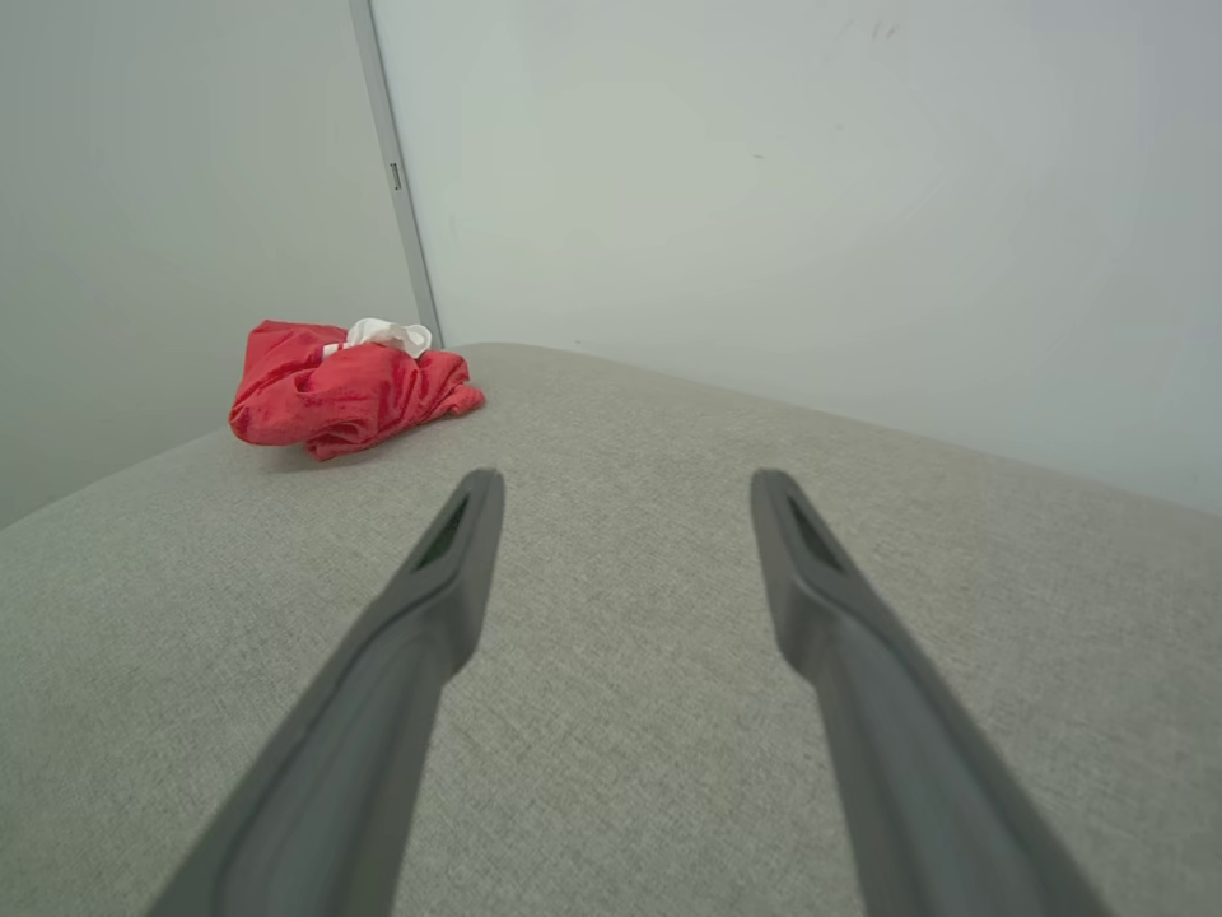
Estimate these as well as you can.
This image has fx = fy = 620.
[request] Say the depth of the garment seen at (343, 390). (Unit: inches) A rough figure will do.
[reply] I'd estimate 16 in.
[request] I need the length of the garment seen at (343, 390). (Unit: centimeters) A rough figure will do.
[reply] Maybe 16 cm.
